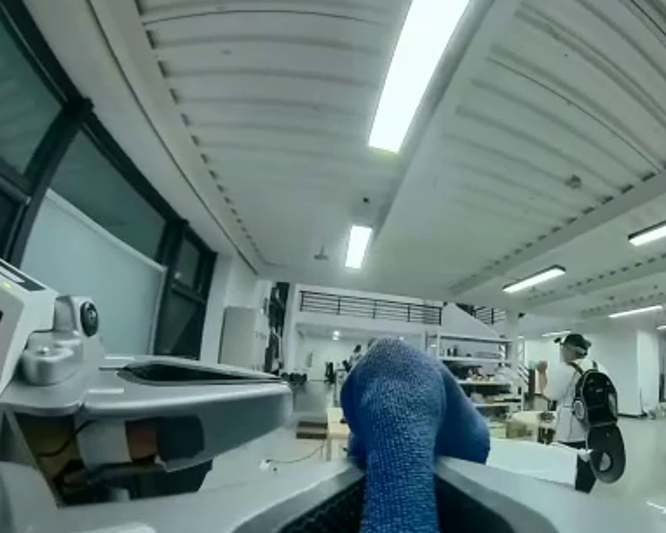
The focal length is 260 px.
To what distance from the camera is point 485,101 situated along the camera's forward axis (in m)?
1.336

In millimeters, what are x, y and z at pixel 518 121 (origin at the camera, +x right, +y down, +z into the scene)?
(1097, -1007, 1360)

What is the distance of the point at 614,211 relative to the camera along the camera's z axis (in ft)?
4.861

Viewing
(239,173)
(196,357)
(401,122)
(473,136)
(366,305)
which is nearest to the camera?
(401,122)

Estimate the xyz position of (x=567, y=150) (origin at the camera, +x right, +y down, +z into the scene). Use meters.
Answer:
(1.564, -0.940, 1.377)

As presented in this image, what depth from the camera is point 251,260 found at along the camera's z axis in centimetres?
415.9

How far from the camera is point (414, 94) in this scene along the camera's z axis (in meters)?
1.114

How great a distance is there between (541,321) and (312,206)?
4483 mm

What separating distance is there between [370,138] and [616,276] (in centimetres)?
410.0

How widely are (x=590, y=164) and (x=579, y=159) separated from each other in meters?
0.114

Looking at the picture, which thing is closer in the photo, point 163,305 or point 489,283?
point 163,305

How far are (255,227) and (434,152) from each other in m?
2.348

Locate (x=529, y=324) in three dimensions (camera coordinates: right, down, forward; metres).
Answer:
(3.679, 0.981, 3.956)

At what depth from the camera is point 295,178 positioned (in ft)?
8.016

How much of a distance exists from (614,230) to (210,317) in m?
4.862

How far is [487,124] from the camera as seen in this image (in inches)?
58.21

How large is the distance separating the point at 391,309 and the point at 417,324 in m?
0.650

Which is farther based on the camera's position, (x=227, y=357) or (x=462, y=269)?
(x=462, y=269)

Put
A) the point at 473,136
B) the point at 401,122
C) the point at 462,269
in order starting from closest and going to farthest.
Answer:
the point at 401,122 < the point at 473,136 < the point at 462,269

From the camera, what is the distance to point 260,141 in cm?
205.4

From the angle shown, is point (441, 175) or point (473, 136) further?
point (441, 175)

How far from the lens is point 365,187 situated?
7.899 ft

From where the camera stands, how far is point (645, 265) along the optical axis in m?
2.015
